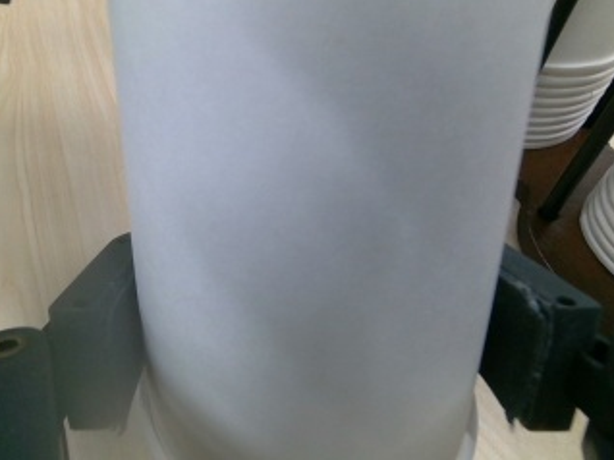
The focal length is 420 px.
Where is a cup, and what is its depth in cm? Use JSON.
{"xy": [317, 207], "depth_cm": 4.9}
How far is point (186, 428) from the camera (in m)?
0.071
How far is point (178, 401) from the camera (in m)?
0.070
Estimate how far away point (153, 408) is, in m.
0.078
